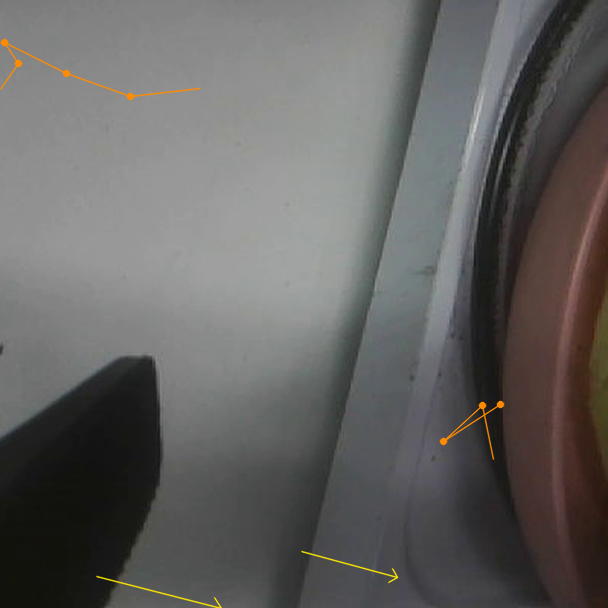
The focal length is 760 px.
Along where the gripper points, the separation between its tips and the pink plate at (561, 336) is five centimetres.
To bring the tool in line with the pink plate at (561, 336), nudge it right.
